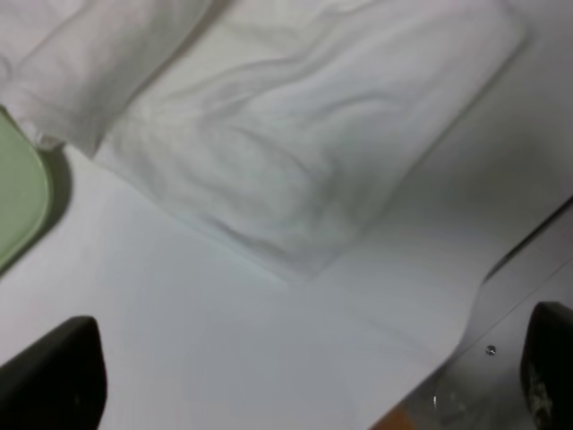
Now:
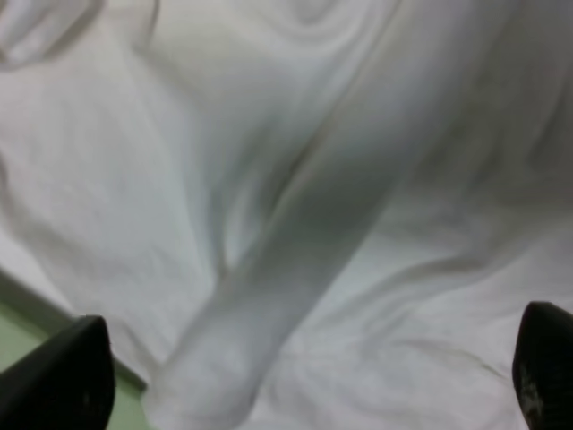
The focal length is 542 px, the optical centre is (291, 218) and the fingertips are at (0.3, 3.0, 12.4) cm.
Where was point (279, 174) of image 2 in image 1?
out of view
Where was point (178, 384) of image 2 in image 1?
[28, 71]
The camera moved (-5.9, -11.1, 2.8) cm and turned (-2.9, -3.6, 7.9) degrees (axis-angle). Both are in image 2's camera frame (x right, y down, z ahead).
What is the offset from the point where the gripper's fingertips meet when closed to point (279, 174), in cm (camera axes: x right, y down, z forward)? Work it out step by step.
In image 1: out of view, so can't triangulate
Depth by eye ≈ 22.1 cm
Right of the camera = (x - centre x) × depth / focal length = (279 - 291) × 22.1 / 542 = -0.5 cm
Down from the camera = (y - centre y) × depth / focal length = (174 - 218) × 22.1 / 542 = -1.8 cm
Offset = (right, down, depth) - fingertips = (-0.5, -1.8, 22.1) - (0.3, 3.0, 12.4) = (-0.8, -4.8, 9.7) cm
Is that point where the fingertips would close? no
